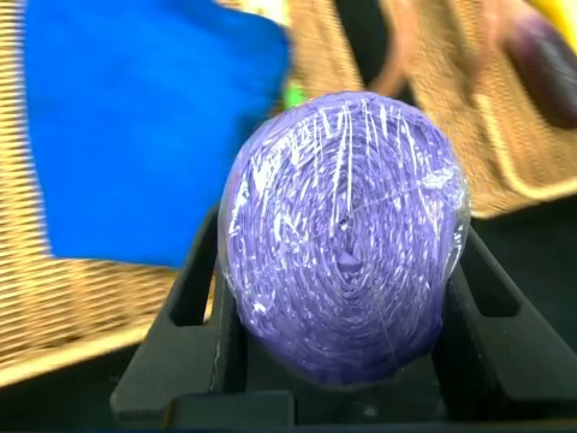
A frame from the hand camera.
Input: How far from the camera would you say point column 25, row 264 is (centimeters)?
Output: 25.2 cm.
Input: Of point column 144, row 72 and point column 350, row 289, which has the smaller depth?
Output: Point column 350, row 289.
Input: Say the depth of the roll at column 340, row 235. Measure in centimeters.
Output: 7.8 cm.
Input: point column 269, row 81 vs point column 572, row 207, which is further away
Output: Point column 572, row 207.
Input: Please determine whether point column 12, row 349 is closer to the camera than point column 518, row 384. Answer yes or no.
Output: No.
